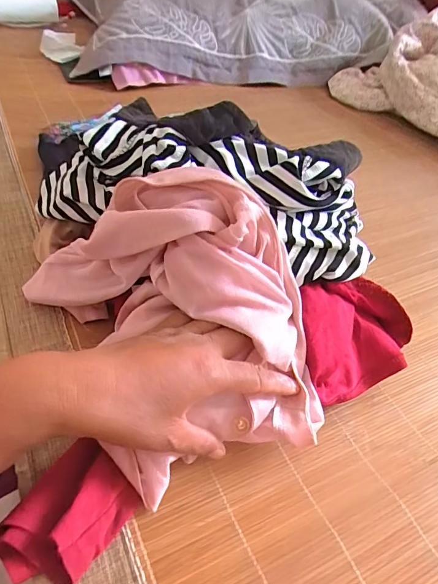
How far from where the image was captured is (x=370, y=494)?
289mm

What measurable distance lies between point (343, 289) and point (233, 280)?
11.0 cm

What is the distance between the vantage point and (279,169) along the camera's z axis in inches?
13.40

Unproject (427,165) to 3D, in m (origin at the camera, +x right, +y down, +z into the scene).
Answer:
(0.352, -0.214, 0.691)

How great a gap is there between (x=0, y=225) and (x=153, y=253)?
0.857 ft

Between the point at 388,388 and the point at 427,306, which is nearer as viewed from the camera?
the point at 388,388

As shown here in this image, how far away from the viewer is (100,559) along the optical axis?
24.1cm

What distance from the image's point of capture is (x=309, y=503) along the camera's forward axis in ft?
0.921

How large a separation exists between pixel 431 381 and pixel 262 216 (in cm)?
22.8

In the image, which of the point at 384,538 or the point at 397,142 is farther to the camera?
the point at 397,142

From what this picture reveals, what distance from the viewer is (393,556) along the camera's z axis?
0.263 meters

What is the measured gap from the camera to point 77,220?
0.385m

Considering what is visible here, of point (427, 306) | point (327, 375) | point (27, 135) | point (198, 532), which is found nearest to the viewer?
point (198, 532)

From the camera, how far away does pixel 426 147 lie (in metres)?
0.730

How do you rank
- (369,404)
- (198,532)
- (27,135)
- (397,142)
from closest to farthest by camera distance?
(198,532) < (369,404) < (27,135) < (397,142)

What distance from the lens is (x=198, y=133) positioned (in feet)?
1.126

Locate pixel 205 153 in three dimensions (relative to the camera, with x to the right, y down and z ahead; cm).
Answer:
(-1.2, -12.0, 34.7)

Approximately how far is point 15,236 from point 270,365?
333 millimetres

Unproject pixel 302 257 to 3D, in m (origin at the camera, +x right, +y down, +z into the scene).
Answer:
(0.071, -0.029, 0.342)

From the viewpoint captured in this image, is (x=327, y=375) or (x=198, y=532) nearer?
(x=198, y=532)

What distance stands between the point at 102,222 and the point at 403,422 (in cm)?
29.6

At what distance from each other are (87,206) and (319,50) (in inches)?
28.39

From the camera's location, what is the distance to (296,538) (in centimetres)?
26.2
